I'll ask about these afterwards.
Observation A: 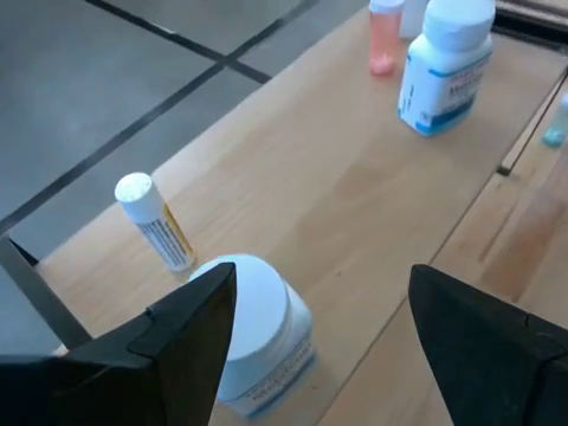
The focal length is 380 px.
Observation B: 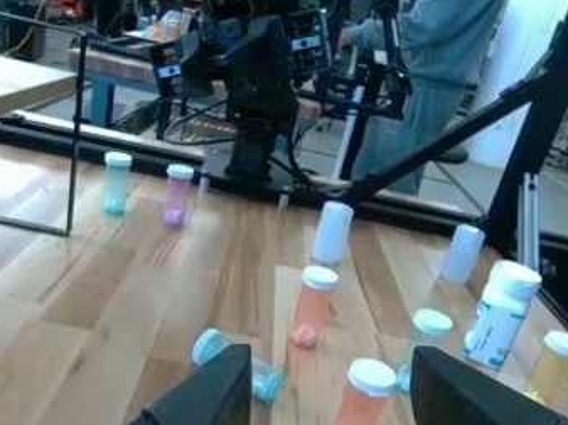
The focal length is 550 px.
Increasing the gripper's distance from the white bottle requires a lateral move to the left.
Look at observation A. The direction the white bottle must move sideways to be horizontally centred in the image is left.
